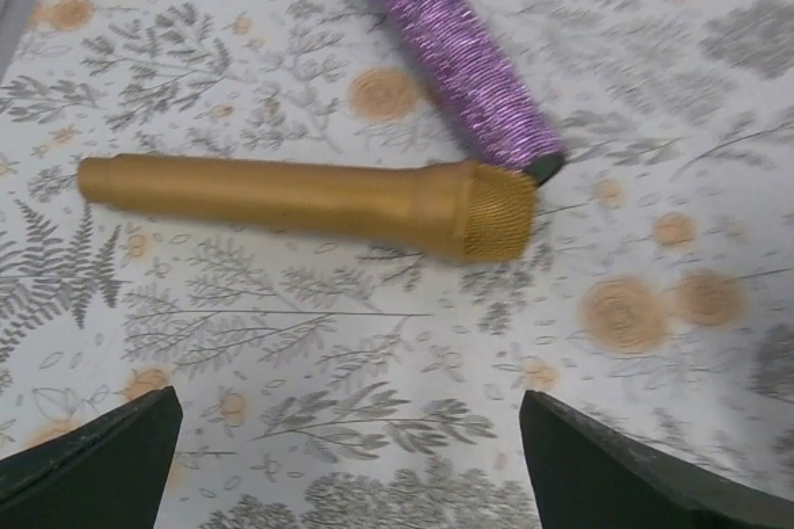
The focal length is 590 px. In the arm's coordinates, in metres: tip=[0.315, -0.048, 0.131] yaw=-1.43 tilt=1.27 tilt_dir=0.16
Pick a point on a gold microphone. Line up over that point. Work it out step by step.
Gold microphone: pixel (454, 209)
Where the gripper would land: (372, 477)
Offset right in the picture: about 0.040 m
Offset up in the picture: about 0.109 m
Picture right, in the arm's axes = (cos(yaw), sin(yaw)) = (cos(-1.43), sin(-1.43)) = (0.140, -0.990)
Picture up, in the arm's axes = (-sin(yaw), cos(yaw)) = (0.990, 0.140)
Move = offset right * picture right + offset up * picture up = 0.040 * (0.140, -0.990) + 0.109 * (0.990, 0.140) = (0.114, -0.024) m
Goal = tip + move = (0.315, -0.048) + (0.114, -0.024) = (0.429, -0.072) m
Length of the move = sqrt(0.114^2 + (-0.024)^2) = 0.116 m
Lined up already (within 0.02 m)? 0.116 >= 0.02, so no
